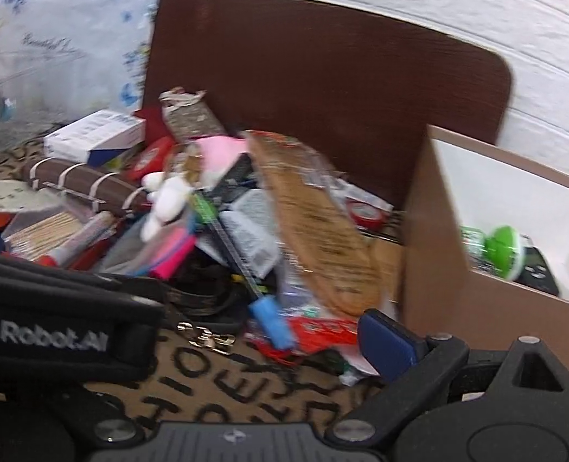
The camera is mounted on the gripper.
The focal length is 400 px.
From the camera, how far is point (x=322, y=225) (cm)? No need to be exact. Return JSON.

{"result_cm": 33}

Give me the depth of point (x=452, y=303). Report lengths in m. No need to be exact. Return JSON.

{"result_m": 0.20}

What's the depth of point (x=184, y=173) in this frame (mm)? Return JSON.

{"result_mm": 362}

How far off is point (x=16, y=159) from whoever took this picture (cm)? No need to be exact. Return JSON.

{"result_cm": 46}

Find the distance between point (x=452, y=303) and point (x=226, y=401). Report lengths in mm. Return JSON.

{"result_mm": 152}

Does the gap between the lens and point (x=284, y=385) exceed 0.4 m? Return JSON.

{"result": false}

